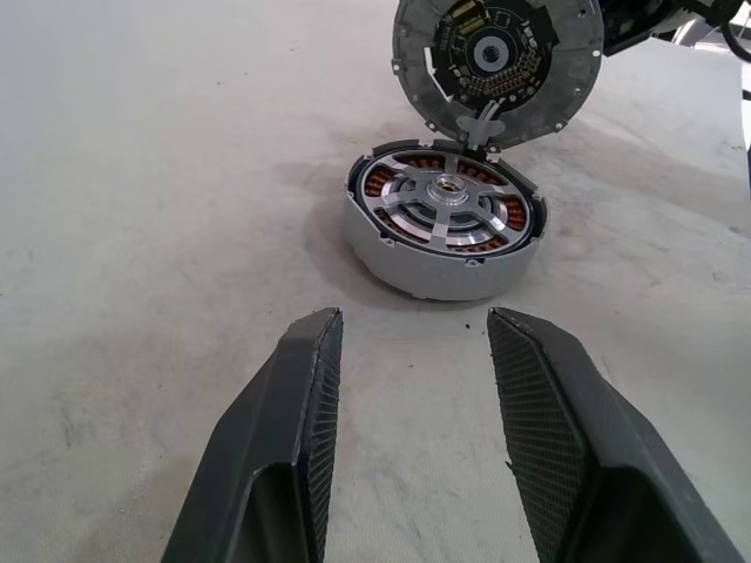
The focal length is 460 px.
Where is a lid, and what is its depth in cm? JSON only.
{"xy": [496, 73], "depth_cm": 20.2}
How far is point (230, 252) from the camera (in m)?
0.203
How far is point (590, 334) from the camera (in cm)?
19.0
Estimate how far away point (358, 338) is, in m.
0.176
